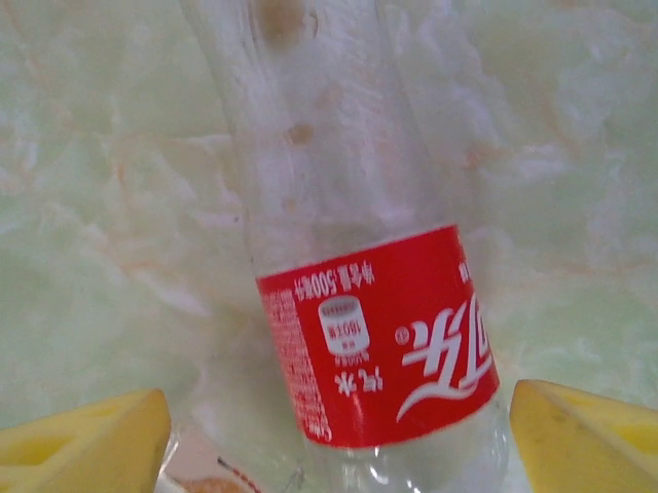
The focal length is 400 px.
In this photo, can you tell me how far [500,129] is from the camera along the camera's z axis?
0.158m

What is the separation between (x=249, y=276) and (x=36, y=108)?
0.332ft

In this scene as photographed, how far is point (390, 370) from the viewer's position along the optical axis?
0.298 ft

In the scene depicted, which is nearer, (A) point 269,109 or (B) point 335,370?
(B) point 335,370

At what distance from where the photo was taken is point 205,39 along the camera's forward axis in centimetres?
15.2

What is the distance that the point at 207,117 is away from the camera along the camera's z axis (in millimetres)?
151

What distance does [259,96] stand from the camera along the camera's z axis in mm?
153

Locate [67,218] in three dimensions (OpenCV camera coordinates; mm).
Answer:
(-98, -11, 148)

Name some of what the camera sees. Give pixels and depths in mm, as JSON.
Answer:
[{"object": "red-labelled bottle", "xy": [379, 339], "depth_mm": 91}]

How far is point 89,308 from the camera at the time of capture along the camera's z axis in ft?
0.483

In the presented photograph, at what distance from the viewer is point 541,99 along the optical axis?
16.0cm

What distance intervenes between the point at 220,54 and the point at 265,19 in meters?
0.023

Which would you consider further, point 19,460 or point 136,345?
point 136,345

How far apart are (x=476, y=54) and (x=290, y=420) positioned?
0.527 ft

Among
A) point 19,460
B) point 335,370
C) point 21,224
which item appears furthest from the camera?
point 21,224

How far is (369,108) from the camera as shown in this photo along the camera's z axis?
15.5 centimetres

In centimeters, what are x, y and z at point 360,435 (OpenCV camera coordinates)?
(0.7, 4.4, 9.3)

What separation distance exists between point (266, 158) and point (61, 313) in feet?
0.314
